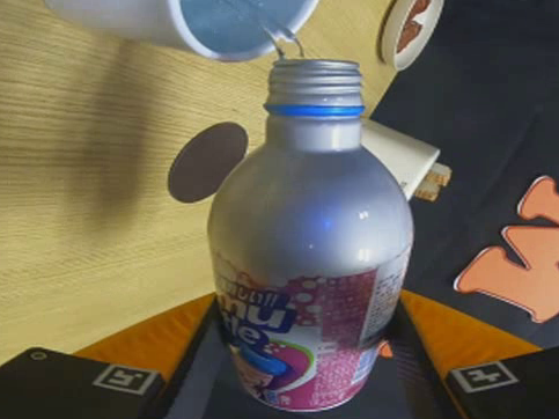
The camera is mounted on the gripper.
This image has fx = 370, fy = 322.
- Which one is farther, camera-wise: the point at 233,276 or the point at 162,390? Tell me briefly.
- The point at 233,276 is further away.
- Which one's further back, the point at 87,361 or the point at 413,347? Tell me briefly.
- Farther: the point at 413,347
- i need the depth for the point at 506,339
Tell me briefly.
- Roughly 9.3 centimeters.
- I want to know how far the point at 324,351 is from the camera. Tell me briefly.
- 11.8 centimeters.
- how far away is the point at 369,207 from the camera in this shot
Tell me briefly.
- The depth is 10.1 centimeters.
